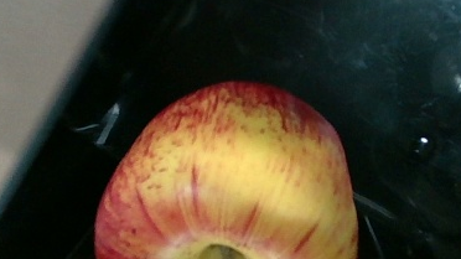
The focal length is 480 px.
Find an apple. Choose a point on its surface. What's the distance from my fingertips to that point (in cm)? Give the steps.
Where the fingertips would meet: pixel (234, 250), depth ≈ 16.4 cm
Apple: pixel (227, 243), depth ≈ 11.5 cm
Forward = object depth - fingertip depth = 11.5 - 16.4 = -4.9 cm
Right of the fingertips ≈ 0.2 cm
Down from the fingertips ≈ -2.0 cm
Distance = sqrt(forward^2 + right^2 + down^2) = sqrt((-4.9)^2 + 0.2^2 + (-2.0)^2) = 5.3 cm
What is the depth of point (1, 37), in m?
0.257
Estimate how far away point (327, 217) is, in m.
0.117
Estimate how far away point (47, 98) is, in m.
0.267
